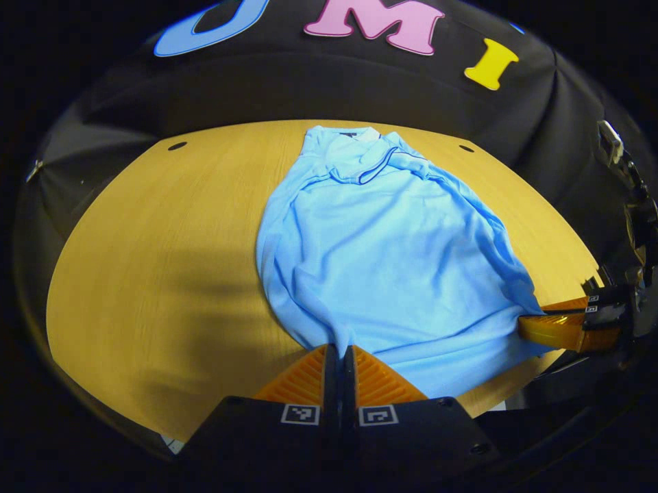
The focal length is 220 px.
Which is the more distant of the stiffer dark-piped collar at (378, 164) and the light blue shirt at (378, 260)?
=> Of the stiffer dark-piped collar at (378, 164) and the light blue shirt at (378, 260), the one farther from the camera is the stiffer dark-piped collar.
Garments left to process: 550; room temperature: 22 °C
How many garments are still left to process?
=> There are 550 garments left to process.
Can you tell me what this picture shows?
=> A wide-angle view shows a garment spread on a wooden tabletop, with robotic grippers at its lower edge and large colourful letters on a dark backdrop behind it.
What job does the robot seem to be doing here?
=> It seems to be handling a shirt on the table, perhaps to fold it or straighten it out.
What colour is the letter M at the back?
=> The letter M is pink.
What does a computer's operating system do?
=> It manages the computer's hardware and lets other programs run on it.
